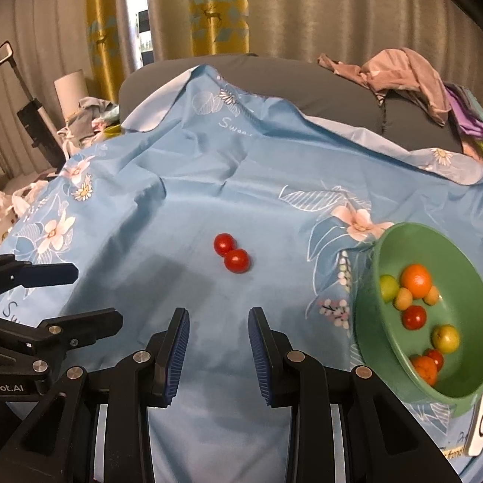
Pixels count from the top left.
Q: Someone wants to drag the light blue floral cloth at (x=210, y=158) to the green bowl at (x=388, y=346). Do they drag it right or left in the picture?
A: right
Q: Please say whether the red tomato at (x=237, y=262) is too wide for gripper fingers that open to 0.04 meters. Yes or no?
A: No
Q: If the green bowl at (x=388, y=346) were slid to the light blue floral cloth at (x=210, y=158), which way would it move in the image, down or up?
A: up
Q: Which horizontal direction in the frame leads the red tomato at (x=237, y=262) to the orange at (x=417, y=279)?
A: right
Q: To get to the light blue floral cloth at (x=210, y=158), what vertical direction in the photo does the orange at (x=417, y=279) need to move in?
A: up
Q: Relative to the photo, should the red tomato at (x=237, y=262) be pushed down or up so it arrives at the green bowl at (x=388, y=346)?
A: down
